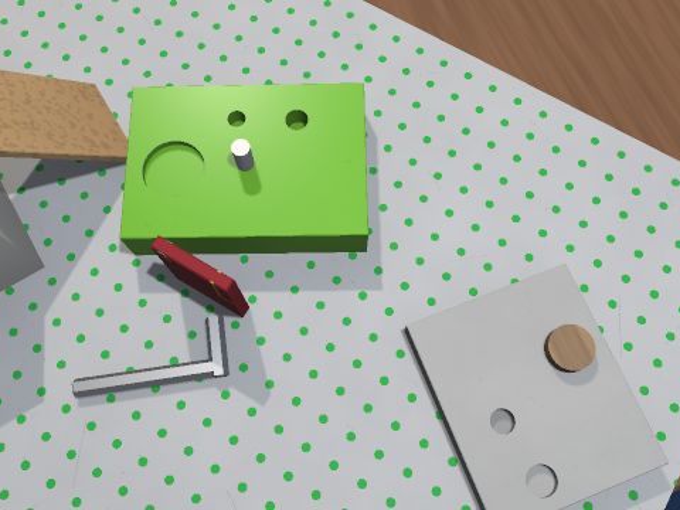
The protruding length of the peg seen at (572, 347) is 7 mm.
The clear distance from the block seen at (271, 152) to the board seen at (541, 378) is 46 mm.
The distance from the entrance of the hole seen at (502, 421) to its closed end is 6 mm.
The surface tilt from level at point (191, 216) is 0°.
